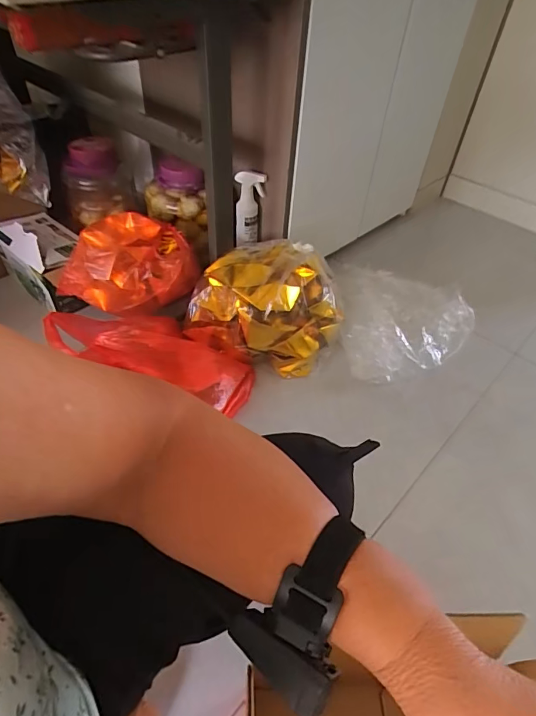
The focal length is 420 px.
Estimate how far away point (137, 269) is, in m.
0.921
